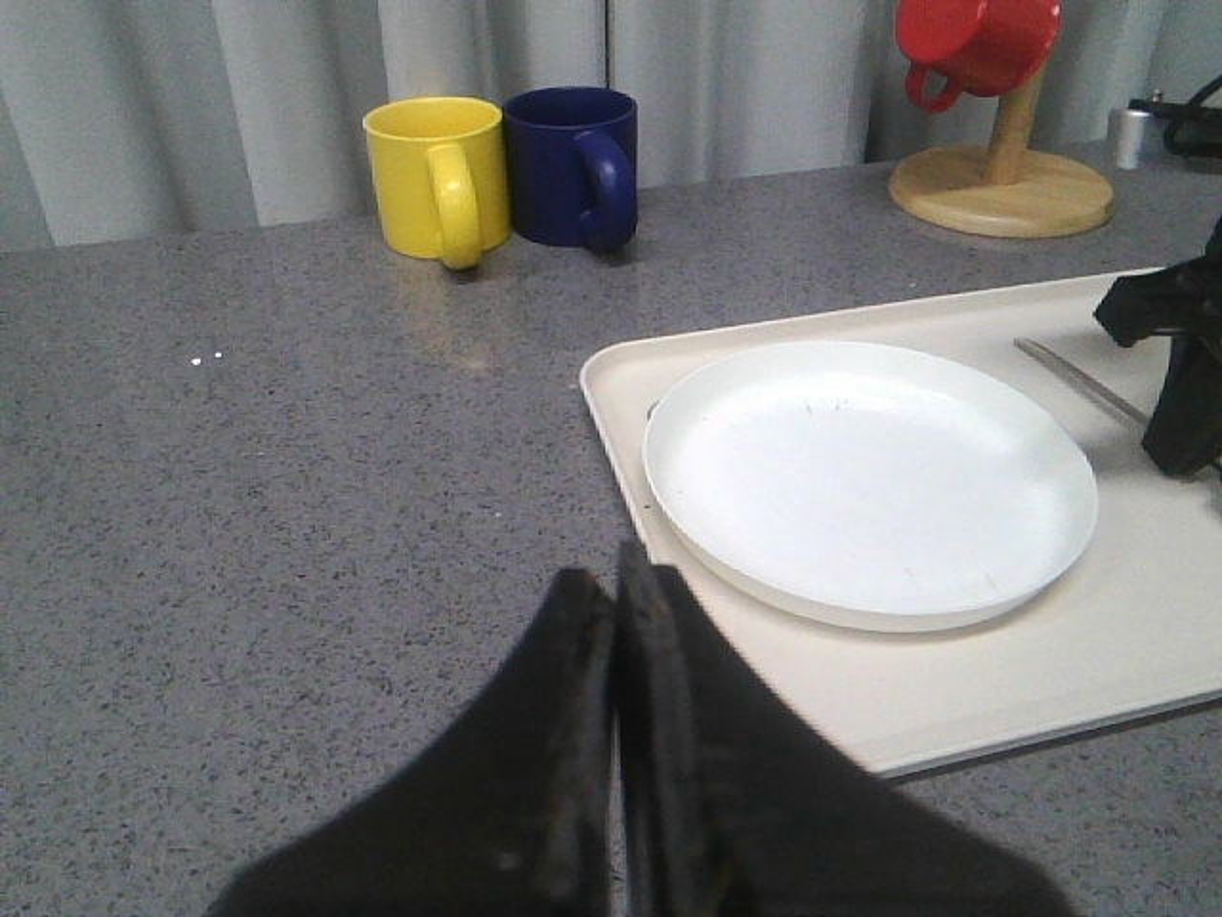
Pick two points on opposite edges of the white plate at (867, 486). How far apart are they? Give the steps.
Actual size ≈ 18.2 cm
Edge pixels: (644, 449), (1094, 524)
Apparent size = √((1094 - 644)² + (524 - 449)²) = 456 px
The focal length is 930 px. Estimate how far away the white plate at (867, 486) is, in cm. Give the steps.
Distance = focal length × actual size / apparent size = 930 × 18.2 / 456 = 37.1 cm
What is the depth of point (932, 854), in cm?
6.0
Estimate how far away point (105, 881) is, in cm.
27.5
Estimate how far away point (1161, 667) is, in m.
0.326
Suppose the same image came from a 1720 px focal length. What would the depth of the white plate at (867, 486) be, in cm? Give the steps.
Distance = focal length × actual size / apparent size = 1720 × 18.2 / 456 = 68.6 cm
